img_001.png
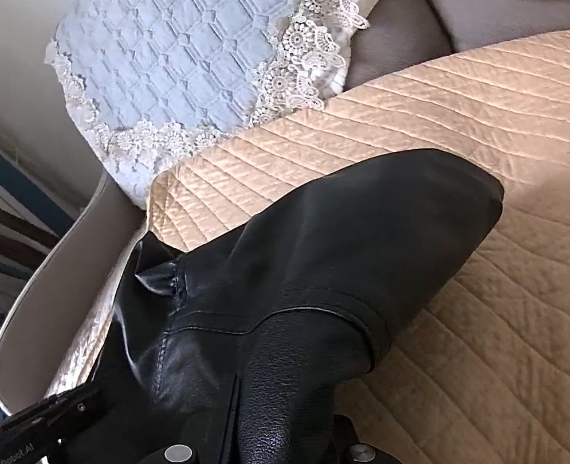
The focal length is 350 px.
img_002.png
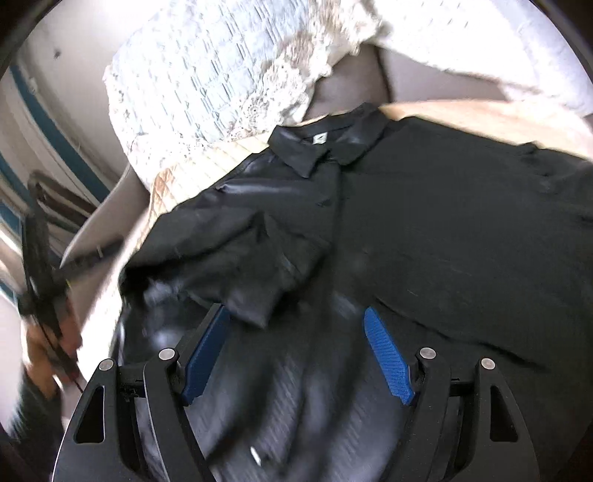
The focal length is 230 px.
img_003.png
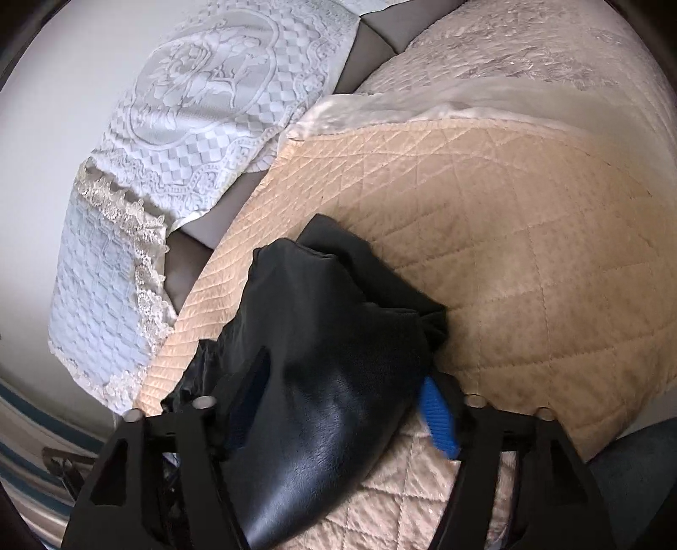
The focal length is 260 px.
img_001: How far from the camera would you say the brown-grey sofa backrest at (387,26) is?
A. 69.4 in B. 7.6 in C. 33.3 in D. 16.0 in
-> D
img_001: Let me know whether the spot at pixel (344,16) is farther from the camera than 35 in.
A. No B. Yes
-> A
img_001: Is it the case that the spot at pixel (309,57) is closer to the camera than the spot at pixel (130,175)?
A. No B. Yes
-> B
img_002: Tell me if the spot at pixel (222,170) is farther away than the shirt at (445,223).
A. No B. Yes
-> B
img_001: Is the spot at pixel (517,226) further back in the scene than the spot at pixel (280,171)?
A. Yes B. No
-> B
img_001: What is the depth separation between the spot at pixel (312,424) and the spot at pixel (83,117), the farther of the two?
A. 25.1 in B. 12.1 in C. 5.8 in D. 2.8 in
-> A
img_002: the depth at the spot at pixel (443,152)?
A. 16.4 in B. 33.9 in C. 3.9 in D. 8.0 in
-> D
